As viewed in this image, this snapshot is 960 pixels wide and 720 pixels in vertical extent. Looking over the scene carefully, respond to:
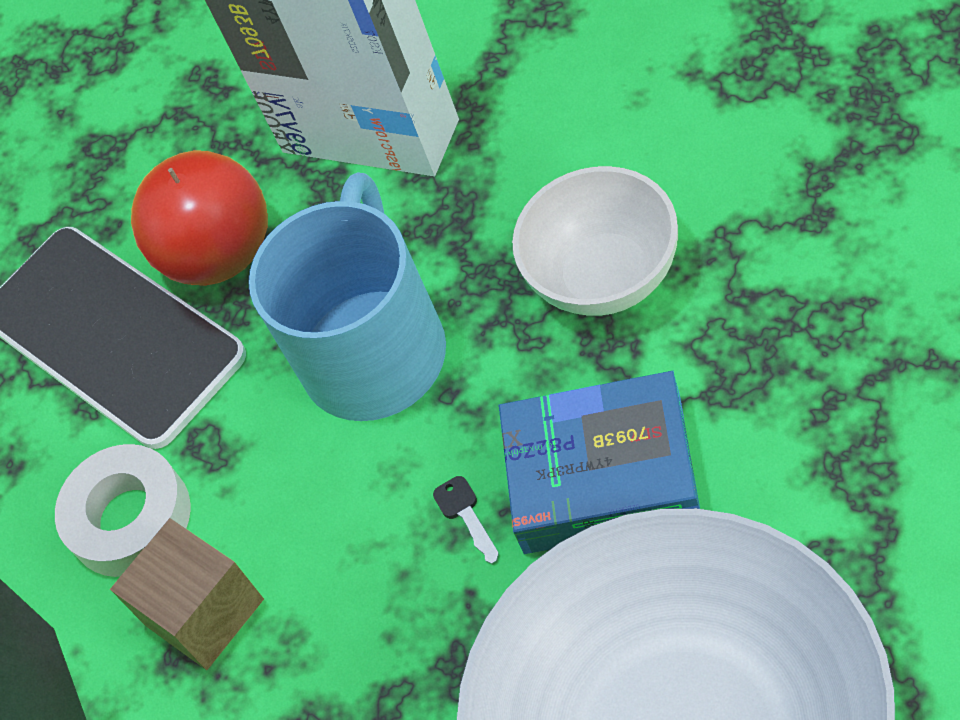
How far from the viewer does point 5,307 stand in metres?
0.99

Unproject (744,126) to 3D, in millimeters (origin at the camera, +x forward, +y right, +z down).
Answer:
(958, 140, -123)

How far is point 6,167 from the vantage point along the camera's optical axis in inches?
41.73

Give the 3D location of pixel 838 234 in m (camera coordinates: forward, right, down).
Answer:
(0.911, 0.180, -0.063)

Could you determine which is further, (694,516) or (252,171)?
(252,171)

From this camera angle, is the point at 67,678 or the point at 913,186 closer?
the point at 67,678

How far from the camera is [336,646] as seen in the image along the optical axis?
855 millimetres

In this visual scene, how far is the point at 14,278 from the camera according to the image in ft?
3.29

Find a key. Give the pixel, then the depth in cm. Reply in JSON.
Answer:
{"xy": [462, 508], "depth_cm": 87.4}

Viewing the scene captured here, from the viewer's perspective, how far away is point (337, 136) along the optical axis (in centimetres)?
98.3

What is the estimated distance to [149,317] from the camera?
97.0 cm

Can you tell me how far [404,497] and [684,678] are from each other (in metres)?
0.17

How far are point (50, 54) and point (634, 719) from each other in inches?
22.12

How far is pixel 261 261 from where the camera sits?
0.88 metres

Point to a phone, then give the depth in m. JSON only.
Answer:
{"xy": [116, 337], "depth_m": 0.968}

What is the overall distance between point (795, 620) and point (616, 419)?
0.421ft

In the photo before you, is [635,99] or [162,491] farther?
[635,99]

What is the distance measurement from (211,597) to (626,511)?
19.5 centimetres

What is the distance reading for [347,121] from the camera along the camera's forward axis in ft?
3.17
